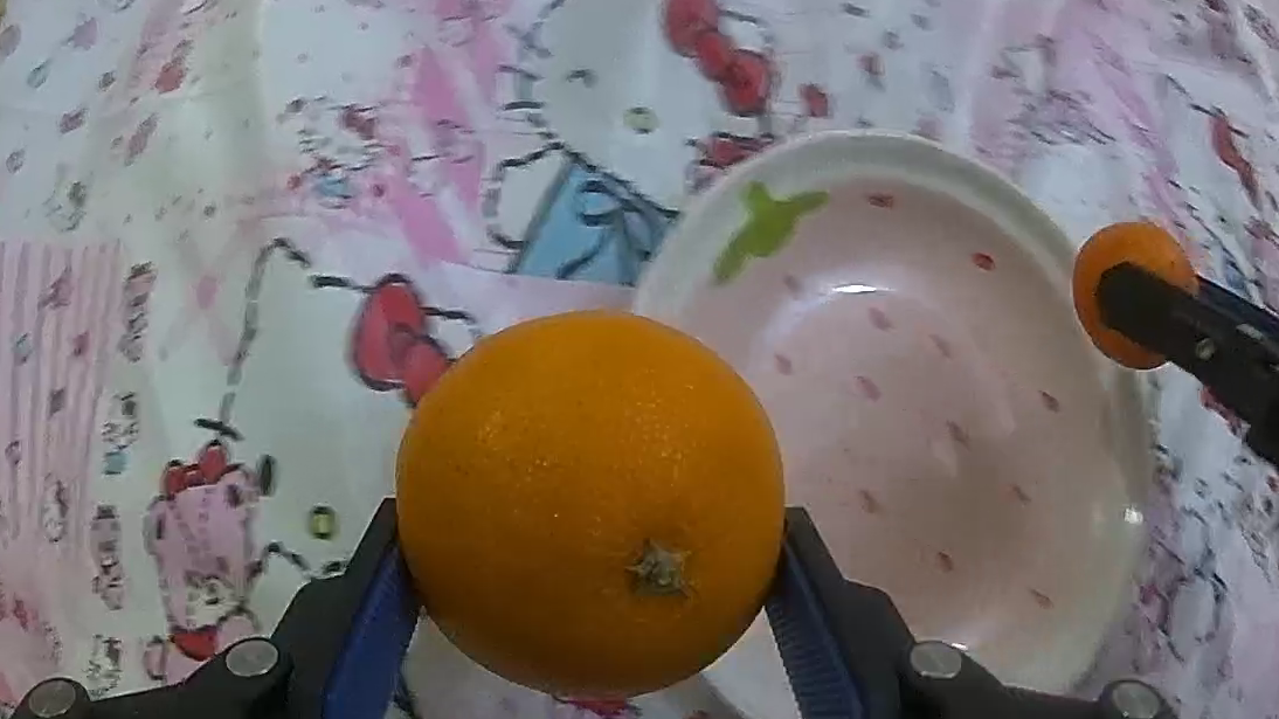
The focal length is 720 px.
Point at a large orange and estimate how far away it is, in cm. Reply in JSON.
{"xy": [589, 475], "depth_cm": 8.9}
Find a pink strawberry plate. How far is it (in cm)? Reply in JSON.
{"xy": [967, 454], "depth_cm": 21.9}
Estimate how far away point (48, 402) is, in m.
0.187
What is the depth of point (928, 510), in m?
0.212
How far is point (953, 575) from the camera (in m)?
0.205
